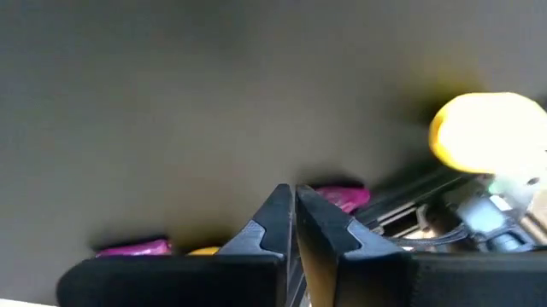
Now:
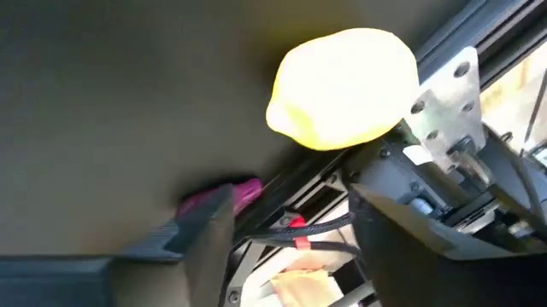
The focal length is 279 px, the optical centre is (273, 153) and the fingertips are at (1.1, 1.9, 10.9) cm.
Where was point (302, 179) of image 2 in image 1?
[400, 200]
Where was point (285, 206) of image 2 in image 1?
[377, 221]
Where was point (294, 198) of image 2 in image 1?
[387, 215]
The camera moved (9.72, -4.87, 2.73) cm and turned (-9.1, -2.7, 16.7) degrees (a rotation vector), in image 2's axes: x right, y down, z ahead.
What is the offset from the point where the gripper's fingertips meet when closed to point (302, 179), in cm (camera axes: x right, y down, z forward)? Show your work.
Match in image 1: (400, 200)
Lens distortion: small
Corrected for the turn = (400, 200) rotated by (9.1, 2.7, -16.7) degrees = (418, 115)
Parallax in x = 418 − 302 = 116 px
Pixels from centre = 418 − 273 = 145 px
Depth = (focal length × move right − pixels from centre × move ahead) ÷ parallax = (279 × 9.72 − 145 × 2.73) ÷ 116 = (2711.88 − 395.85) ÷ 116 = 2316.03 ÷ 116 = 20.0 cm
Right of the camera = (x − centre x) × depth ÷ focal length = (302 − 273) × 20.0 ÷ 279 = 2.1 cm
Down from the camera = (y − centre y) × depth ÷ focal length = (179 − 153) × 20.0 ÷ 279 = 1.9 cm
Offset = (right, down, depth) − fingertips = (2.1, 1.9, 20.0) − (1.1, 1.9, 10.9) = (1.0, 0.0, 9.1) cm
Between the fingers? no
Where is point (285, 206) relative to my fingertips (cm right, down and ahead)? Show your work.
Match in image 1: (377, 221)
Lens distortion: small
Corrected for the turn = (377, 221) rotated by (9.1, 2.7, -16.7) degrees = (399, 143)
Parallax in x = 399 − 285 = 114 px
Pixels from centre = 399 − 273 = 126 px
Depth = (focal length × move right − pixels from centre × move ahead) ÷ parallax = (279 × 9.72 − 126 × 2.73) ÷ 114 = (2711.88 − 343.98) ÷ 114 = 2367.9 ÷ 114 = 20.8 cm
Right of the camera = (x − centre x) × depth ÷ focal length = (285 − 273) × 20.8 ÷ 279 = 0.9 cm
Down from the camera = (y − centre y) × depth ÷ focal length = (206 − 153) × 20.8 ÷ 279 = 4.0 cm
Offset = (right, down, depth) − fingertips = (0.9, 4.0, 20.8) − (1.1, 1.9, 10.9) = (-0.2, 2.1, 9.9) cm
Between the fingers? no
